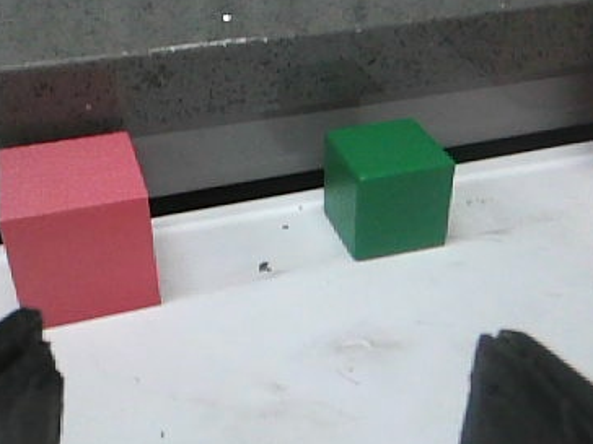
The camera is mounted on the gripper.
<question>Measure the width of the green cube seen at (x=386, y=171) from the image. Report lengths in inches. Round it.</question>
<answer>3 in</answer>
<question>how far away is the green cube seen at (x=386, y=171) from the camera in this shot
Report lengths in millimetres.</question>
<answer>366 mm</answer>
